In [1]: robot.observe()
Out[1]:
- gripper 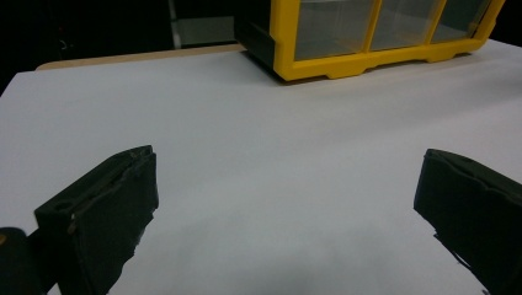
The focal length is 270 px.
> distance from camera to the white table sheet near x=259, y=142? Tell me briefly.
Looks like 0.232m.
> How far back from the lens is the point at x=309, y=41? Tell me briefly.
Somewhere near 0.314m.
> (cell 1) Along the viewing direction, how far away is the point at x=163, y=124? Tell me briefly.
0.246m from the camera.
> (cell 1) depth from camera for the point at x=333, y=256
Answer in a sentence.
It's about 0.148m away.
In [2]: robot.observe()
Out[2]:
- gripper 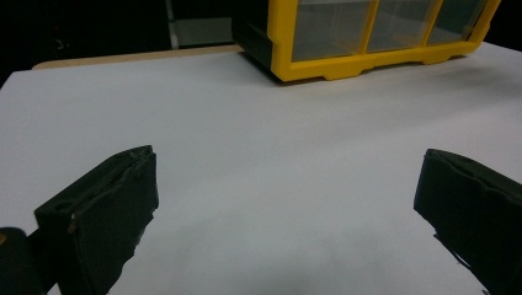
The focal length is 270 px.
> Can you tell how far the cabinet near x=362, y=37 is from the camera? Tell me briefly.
Roughly 0.347m.
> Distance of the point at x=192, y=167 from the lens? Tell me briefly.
Approximately 0.202m.
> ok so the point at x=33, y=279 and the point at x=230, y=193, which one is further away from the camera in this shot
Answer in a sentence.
That would be the point at x=230, y=193.
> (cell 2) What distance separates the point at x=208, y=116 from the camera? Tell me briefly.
Close to 0.263m.
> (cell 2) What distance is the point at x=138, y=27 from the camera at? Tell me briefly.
About 1.419m from the camera.
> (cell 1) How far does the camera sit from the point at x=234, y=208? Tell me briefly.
0.173m from the camera.
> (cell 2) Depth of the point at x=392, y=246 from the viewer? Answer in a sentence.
It's about 0.156m away.
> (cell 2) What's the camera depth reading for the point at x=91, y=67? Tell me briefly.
Approximately 0.344m.
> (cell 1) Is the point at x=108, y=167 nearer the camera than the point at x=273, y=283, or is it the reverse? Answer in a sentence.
The point at x=108, y=167 is closer to the camera.
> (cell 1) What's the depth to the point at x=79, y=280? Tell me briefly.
Approximately 0.060m.
